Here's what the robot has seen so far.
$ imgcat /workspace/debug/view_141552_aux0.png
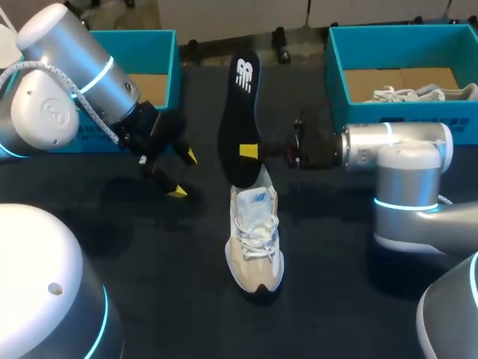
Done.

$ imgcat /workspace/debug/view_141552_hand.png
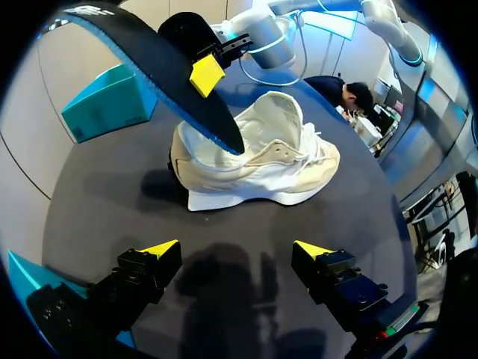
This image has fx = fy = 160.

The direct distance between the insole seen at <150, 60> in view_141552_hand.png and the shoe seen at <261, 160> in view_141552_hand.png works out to 14 centimetres.
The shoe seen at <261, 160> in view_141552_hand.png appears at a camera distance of 17 centimetres.
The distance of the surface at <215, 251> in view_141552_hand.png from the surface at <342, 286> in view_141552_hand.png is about 18 centimetres.
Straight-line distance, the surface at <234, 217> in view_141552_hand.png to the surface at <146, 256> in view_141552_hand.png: 17 centimetres.
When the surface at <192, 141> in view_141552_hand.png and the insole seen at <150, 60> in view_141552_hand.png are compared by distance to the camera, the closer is the insole seen at <150, 60> in view_141552_hand.png.
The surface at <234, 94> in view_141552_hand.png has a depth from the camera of 45 centimetres.
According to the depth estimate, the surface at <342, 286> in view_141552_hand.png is 5 centimetres from the camera.
